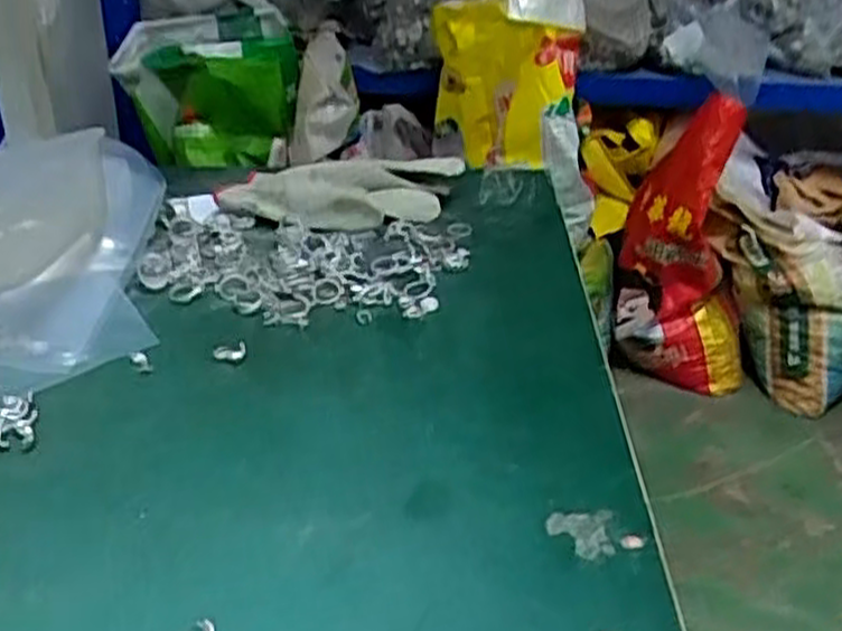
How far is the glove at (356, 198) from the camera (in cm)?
72.9
